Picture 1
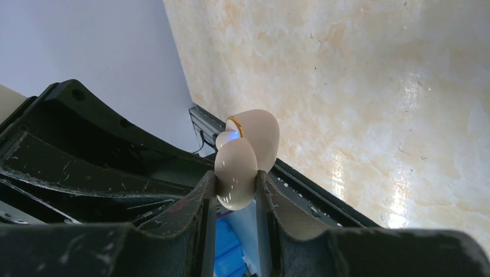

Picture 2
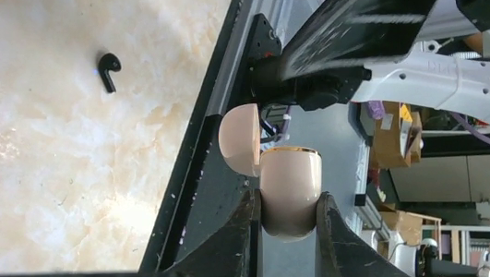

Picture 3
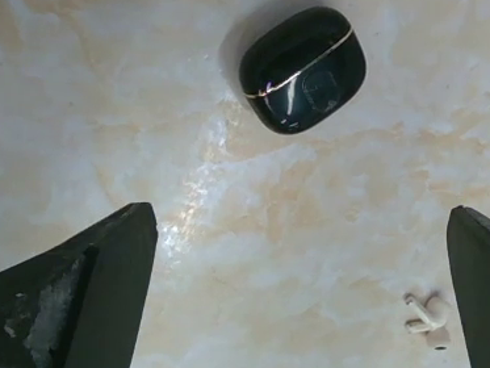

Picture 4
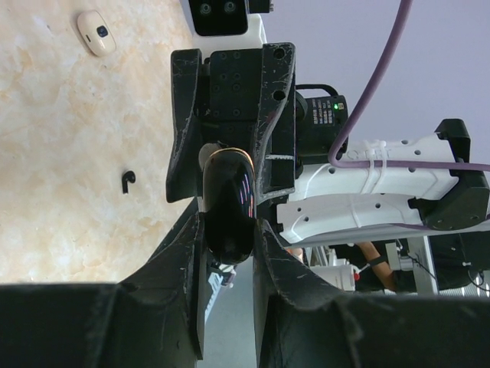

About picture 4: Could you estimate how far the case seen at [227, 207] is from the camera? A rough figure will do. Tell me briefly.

Looks like 13 centimetres.

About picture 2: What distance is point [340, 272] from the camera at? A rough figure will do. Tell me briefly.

Maybe 8 centimetres.

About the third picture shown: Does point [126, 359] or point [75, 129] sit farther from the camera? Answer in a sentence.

The farther one is point [75, 129].

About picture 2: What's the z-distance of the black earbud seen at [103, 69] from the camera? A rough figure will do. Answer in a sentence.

The black earbud seen at [103, 69] sits about 34 centimetres away.

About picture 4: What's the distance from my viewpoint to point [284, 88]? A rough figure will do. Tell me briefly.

21 centimetres.

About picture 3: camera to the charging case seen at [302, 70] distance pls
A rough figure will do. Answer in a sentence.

The depth is 22 centimetres.

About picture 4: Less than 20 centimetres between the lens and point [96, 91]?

no

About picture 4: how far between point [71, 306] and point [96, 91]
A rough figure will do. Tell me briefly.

~43 centimetres

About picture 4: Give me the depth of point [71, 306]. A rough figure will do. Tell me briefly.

Close to 3 centimetres.

